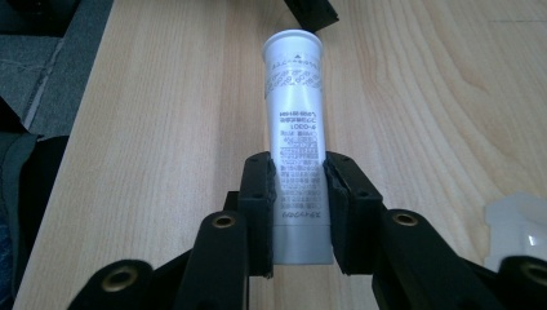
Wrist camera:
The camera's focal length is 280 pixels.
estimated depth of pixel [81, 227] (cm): 13.3
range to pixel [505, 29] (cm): 21.4
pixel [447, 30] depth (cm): 21.0
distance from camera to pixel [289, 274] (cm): 12.9
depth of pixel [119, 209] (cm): 13.8
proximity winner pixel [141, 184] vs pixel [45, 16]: pixel [141, 184]
